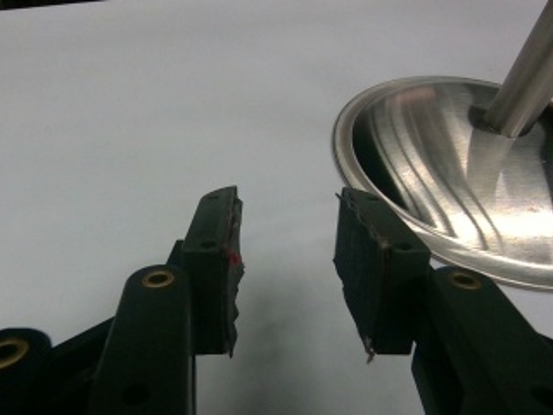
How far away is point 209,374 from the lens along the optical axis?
11.5cm

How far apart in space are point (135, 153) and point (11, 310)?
0.088 metres

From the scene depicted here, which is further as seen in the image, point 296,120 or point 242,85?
point 242,85

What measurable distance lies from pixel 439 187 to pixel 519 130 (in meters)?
0.044

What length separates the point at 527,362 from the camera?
2.04 inches

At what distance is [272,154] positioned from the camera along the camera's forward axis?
0.611ft

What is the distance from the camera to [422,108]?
0.208m

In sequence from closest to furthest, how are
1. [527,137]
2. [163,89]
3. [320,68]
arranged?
[527,137] → [163,89] → [320,68]

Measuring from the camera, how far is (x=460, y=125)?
0.199m

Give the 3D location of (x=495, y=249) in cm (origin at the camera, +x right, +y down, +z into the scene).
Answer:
(8.5, 1.7, 15.1)

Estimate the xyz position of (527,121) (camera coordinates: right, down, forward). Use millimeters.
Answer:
(109, -37, 169)

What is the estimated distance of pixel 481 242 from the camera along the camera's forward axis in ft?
0.504

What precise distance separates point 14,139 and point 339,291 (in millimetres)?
177

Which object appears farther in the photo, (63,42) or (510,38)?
(510,38)

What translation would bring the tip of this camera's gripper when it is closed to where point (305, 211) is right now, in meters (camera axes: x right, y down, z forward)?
(0.009, 0.000, 0.050)

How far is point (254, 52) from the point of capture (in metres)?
0.258

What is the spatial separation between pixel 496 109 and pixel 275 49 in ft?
0.489

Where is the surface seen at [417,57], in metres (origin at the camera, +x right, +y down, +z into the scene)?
(0.096, -0.103, 0.262)

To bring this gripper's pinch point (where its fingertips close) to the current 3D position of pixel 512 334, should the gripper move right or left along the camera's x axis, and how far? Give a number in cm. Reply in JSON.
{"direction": "right", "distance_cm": 3.1}

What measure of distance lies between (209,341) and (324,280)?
7.0 cm

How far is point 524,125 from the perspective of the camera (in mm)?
171

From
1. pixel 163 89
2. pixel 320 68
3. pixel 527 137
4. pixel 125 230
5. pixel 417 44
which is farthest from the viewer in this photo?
pixel 417 44

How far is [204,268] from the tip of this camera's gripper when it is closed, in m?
0.044

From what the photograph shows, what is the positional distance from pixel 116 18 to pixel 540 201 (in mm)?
305

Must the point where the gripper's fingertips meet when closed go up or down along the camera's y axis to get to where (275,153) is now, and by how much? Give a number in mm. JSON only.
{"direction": "up", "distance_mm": 29}

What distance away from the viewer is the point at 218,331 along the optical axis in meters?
0.077

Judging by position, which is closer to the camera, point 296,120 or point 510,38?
point 296,120
